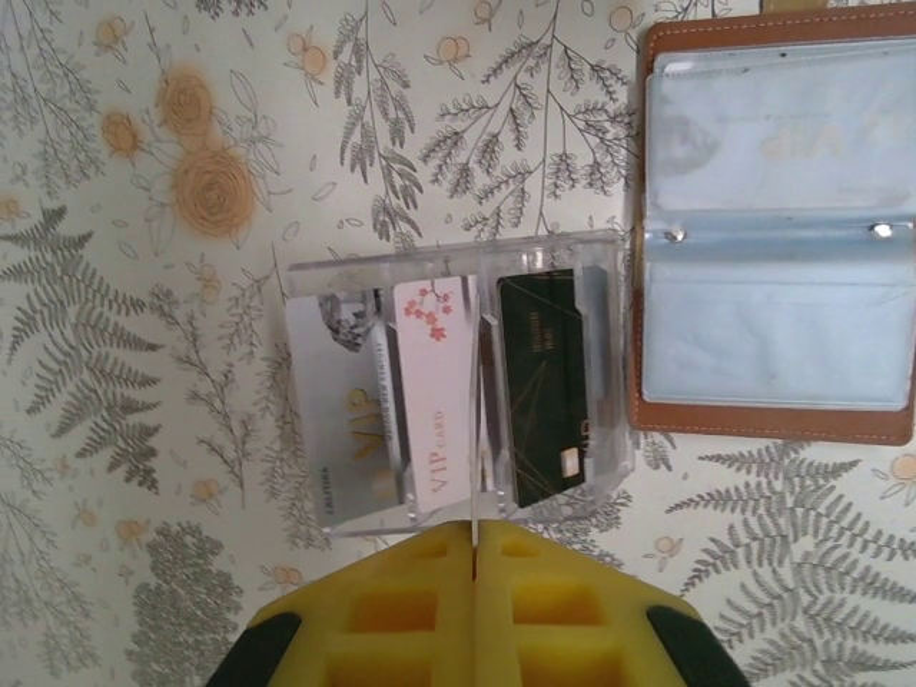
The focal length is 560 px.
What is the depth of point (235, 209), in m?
0.263
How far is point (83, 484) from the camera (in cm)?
31.0
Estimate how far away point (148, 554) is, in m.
0.310
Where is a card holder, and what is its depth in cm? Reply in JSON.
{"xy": [775, 279], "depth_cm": 20.7}
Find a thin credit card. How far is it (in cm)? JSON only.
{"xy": [541, 321], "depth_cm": 20.7}
